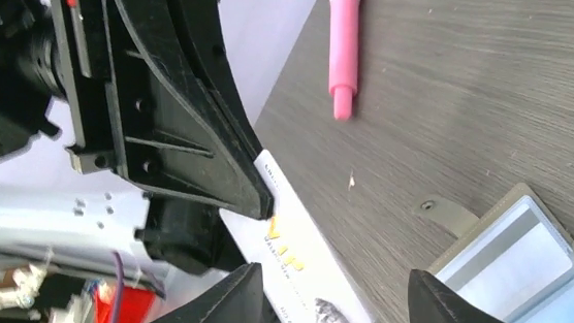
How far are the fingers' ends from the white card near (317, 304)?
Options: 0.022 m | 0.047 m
0.047 m

